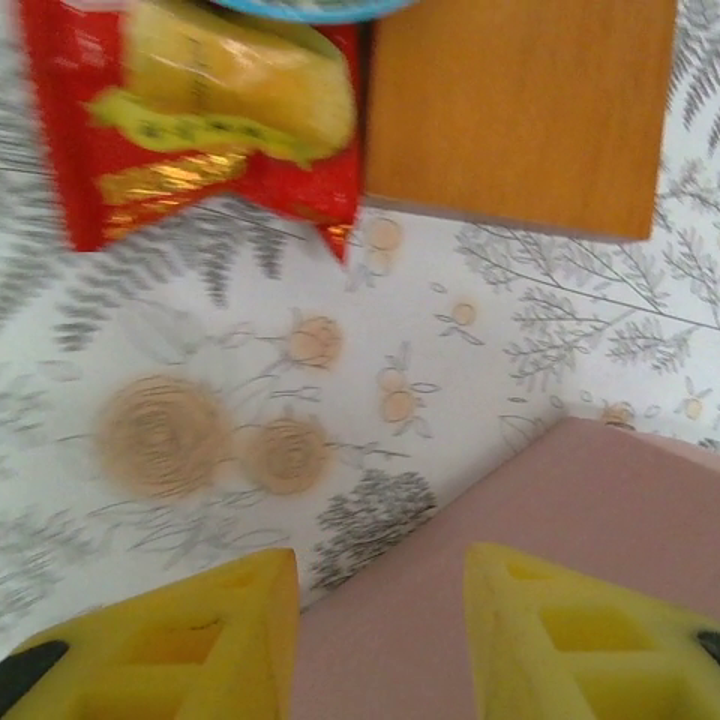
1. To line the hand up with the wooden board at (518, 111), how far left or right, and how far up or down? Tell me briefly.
Go 4.7 centimetres to the right and 6.2 centimetres up.
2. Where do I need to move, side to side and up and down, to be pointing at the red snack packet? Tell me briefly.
Correction is 5.5 centimetres to the left and 6.3 centimetres up.
